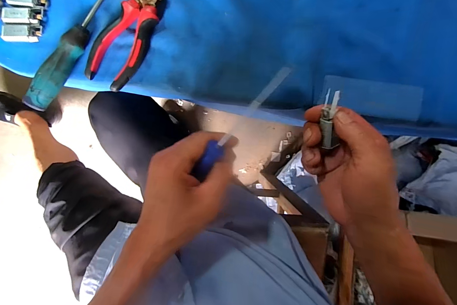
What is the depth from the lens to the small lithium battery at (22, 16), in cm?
30.2
